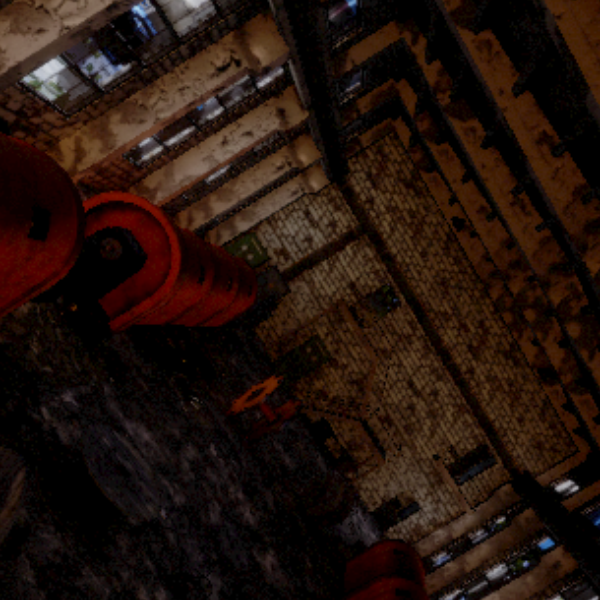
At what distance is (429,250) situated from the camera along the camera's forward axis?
95.8ft

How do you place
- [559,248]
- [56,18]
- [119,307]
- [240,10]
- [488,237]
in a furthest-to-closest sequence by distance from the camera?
[488,237] → [559,248] → [240,10] → [119,307] → [56,18]

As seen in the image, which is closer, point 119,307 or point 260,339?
point 119,307

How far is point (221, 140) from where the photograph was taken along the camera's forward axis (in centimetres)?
2106

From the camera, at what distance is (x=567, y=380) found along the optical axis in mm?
23624

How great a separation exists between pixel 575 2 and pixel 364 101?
14.3 m

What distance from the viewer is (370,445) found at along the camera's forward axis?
85.6 feet

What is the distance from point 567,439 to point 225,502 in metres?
20.3

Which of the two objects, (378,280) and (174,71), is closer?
(174,71)

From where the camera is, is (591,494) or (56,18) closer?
(56,18)

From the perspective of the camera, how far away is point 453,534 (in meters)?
27.9

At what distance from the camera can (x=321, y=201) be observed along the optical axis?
29.9m

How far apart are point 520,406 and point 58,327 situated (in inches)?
885

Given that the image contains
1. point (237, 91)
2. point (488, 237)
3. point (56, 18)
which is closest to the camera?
point (56, 18)

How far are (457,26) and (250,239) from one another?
1542 centimetres

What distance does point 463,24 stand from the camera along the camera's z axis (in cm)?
1586

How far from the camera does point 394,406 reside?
29018 millimetres

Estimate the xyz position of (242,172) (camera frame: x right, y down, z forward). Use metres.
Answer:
(-1.91, -4.51, 25.53)

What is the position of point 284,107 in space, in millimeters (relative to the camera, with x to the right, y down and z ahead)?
(-282, -5610, 20879)

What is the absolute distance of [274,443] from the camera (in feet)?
67.8

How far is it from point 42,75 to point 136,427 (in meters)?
17.1

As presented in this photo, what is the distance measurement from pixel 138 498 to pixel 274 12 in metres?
10.9

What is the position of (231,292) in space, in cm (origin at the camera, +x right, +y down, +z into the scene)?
(-193, -8, 1972)
